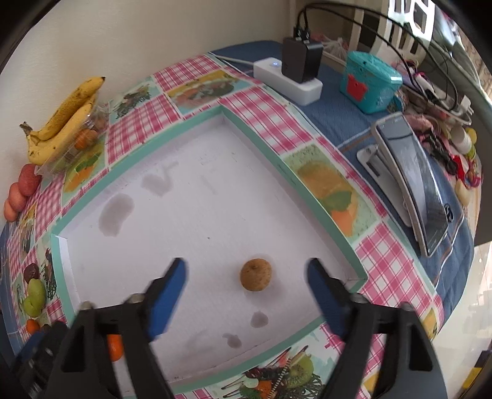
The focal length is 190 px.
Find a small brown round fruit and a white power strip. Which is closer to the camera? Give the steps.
Small brown round fruit: pixel (255, 276), depth ≈ 13.5 cm
White power strip: pixel (267, 69), depth ≈ 23.4 cm
Comparison: 13.5 < 23.4
Answer: small brown round fruit
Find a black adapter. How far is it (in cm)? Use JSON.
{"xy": [301, 56], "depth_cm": 17.2}
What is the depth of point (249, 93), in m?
0.234
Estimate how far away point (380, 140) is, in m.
0.143
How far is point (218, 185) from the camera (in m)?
0.189
